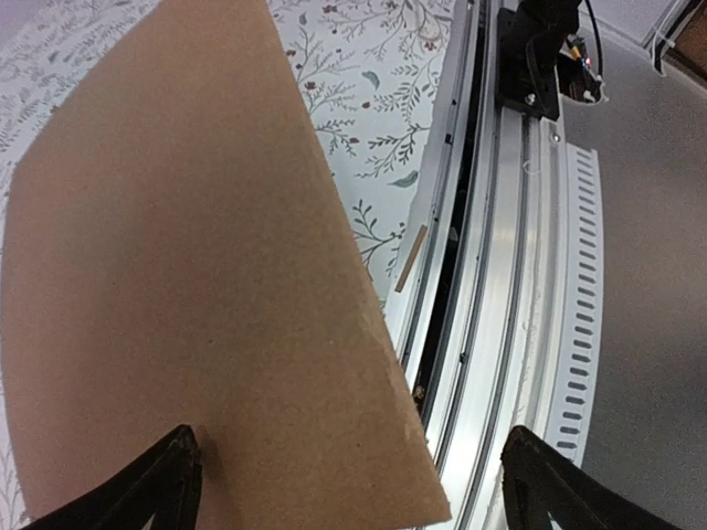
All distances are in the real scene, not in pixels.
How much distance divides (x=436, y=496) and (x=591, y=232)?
11.54 inches

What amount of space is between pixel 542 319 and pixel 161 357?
0.250 meters

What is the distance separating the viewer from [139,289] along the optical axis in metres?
0.119

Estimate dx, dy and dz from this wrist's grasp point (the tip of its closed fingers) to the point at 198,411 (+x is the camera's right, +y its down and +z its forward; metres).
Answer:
(-0.045, -0.008, 0.007)

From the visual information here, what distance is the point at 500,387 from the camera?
9.26 inches

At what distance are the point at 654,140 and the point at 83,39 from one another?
0.748 metres

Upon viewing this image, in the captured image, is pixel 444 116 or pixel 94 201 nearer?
pixel 94 201

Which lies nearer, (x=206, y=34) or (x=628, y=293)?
(x=206, y=34)

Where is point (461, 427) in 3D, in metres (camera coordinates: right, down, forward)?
(0.073, 0.112, 0.225)

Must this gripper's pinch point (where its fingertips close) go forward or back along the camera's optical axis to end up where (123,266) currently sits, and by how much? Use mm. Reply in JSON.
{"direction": "forward", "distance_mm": 32}

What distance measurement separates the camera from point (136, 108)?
0.149 m

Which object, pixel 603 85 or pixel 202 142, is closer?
pixel 202 142

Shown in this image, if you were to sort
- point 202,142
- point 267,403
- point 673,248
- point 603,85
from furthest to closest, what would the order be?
point 603,85 → point 673,248 → point 202,142 → point 267,403

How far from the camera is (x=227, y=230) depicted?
0.111 m

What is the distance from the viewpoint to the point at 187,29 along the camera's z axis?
6.08 inches

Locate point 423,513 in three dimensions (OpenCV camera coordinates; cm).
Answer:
(1.7, 6.0, 7.3)

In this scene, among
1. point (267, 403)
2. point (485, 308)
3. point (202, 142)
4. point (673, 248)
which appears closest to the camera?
point (267, 403)

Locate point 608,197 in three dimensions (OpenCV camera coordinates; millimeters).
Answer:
(245, -59, 299)

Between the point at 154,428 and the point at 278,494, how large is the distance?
0.049m

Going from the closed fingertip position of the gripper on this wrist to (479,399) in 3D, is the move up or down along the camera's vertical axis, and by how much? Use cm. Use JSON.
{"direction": "down", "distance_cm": 4.2}

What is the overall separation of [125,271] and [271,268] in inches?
2.57

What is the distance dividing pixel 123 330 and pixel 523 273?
26.0 cm

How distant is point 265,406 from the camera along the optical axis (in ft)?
0.305

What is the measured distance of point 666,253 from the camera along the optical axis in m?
0.281

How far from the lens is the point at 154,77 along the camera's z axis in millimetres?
151

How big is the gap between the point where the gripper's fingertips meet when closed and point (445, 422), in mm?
159

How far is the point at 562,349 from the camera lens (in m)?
0.245
